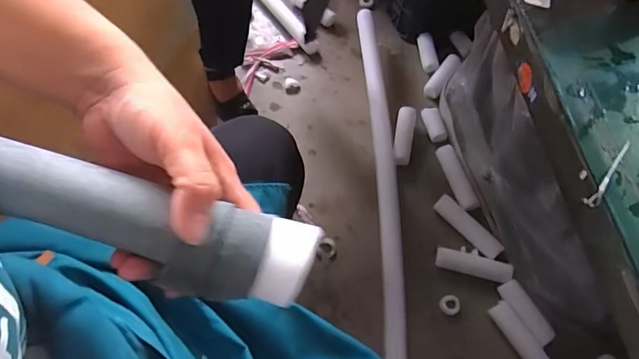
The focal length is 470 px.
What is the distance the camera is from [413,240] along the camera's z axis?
109.3cm

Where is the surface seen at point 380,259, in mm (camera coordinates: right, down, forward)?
(138, 181, 1060)

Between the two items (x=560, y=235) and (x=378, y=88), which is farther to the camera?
(x=378, y=88)

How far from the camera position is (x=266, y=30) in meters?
1.383

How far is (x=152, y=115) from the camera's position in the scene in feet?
0.815

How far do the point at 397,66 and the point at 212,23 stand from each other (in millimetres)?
524

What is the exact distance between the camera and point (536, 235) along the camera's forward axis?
103.1cm

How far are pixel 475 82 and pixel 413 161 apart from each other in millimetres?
240

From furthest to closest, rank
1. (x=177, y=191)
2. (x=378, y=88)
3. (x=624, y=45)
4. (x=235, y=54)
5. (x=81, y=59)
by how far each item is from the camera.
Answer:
1. (x=378, y=88)
2. (x=235, y=54)
3. (x=624, y=45)
4. (x=81, y=59)
5. (x=177, y=191)

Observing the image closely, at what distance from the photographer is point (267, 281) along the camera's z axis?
0.821 ft

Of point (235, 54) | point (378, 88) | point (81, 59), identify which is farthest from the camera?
point (378, 88)

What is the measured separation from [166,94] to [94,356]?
0.179 meters

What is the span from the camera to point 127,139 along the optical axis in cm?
25.5

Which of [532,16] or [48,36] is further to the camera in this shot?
[532,16]

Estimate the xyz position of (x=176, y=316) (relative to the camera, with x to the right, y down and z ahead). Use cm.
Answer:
(-13.2, 12.6, 43.0)

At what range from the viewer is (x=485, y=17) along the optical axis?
3.522 feet

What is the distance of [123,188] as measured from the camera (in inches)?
9.59

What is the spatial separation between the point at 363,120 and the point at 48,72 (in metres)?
1.023

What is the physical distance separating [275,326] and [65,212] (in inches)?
11.00

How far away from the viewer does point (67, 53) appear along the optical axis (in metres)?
0.266

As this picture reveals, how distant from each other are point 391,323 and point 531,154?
1.494ft

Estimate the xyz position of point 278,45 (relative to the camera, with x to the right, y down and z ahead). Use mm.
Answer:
(-116, -383, 1338)

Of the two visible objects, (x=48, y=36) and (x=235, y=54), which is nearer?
(x=48, y=36)
